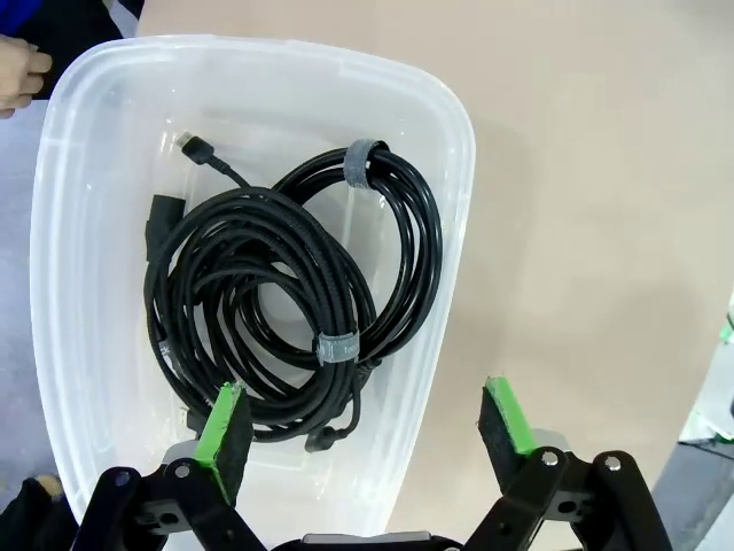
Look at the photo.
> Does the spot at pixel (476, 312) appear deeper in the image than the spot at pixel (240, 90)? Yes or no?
Yes.
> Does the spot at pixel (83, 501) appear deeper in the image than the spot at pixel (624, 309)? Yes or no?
No.
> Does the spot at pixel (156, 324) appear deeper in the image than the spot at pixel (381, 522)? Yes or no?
Yes.
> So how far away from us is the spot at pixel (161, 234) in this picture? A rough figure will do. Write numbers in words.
Two hundred forty-three millimetres.
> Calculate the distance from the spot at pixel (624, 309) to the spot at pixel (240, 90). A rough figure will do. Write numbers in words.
Three hundred thirty-nine millimetres.
